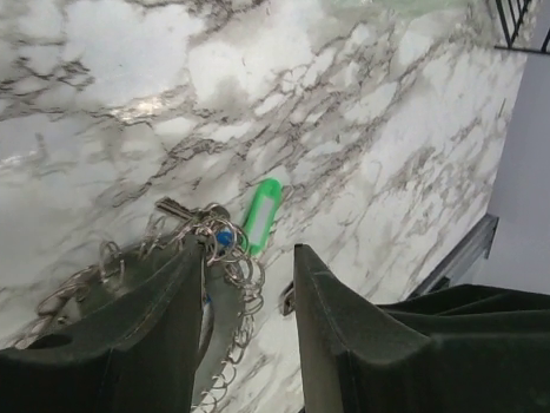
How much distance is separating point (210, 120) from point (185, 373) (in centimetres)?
14.6

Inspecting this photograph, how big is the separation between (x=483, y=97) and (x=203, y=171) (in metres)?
0.455

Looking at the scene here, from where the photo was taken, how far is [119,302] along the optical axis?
0.095 m

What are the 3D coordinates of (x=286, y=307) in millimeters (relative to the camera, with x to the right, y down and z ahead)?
(9, 77, 357)

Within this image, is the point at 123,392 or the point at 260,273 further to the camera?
the point at 260,273

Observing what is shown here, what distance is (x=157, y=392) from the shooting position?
8.4 cm

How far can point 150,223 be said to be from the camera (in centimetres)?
22.4

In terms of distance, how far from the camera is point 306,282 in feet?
0.352

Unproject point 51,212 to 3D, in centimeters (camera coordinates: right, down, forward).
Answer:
(-8.9, 0.3, 18.2)

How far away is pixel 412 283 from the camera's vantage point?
603mm

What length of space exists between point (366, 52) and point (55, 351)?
305 mm

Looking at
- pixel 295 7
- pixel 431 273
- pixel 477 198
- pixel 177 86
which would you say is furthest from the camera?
pixel 477 198

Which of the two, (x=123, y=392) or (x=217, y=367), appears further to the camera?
(x=217, y=367)

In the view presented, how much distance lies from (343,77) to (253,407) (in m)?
0.267

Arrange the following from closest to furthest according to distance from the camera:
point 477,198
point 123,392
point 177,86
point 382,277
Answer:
point 123,392 < point 177,86 < point 382,277 < point 477,198

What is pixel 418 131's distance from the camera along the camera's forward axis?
44.5cm

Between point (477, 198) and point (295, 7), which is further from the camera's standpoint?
point (477, 198)

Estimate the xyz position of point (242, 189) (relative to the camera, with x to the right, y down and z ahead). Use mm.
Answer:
(-19, -10, 269)

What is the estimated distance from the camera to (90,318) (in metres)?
0.087

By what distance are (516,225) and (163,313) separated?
2.845 feet

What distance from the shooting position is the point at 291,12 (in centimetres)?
25.0

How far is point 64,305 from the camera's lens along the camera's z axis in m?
0.202

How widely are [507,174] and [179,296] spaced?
0.820 metres
